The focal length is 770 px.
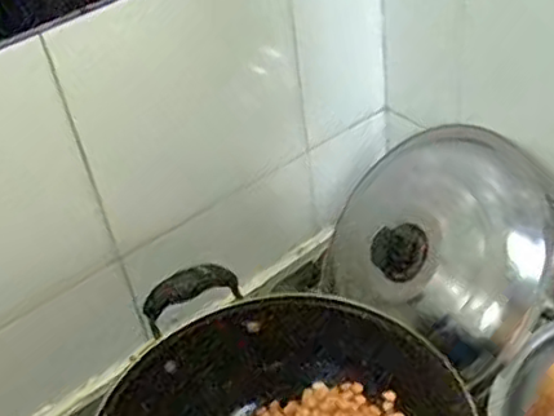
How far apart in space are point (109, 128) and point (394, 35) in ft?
1.092

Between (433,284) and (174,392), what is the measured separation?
0.921 ft

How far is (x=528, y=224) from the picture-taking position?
29.47 inches

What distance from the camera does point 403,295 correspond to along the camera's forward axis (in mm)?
807

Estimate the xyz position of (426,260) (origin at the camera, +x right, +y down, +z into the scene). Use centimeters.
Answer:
(15.4, 5.4, 78.6)

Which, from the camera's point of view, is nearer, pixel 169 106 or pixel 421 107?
pixel 169 106

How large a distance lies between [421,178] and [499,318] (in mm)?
163

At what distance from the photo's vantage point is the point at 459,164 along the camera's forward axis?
79.4 cm

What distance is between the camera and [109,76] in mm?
691

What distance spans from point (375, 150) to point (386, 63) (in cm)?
12.0

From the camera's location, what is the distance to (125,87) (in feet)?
2.323

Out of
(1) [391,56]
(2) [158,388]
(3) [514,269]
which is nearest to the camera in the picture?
(2) [158,388]

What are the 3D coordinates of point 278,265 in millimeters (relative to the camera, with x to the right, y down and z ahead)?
(2, 69, 925)

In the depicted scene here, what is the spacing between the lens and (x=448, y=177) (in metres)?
0.791

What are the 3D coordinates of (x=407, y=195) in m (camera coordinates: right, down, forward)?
(0.138, -0.013, 0.808)

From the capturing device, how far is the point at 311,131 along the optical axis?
2.823 feet

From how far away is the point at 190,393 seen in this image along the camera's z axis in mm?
718

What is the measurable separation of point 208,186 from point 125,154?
0.109m

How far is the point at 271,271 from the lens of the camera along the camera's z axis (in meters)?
0.923

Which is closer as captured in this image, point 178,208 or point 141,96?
point 141,96

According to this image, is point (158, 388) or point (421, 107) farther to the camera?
point (421, 107)

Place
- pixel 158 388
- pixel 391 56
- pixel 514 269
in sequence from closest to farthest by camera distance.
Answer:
pixel 158 388, pixel 514 269, pixel 391 56

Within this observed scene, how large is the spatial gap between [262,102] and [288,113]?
39mm
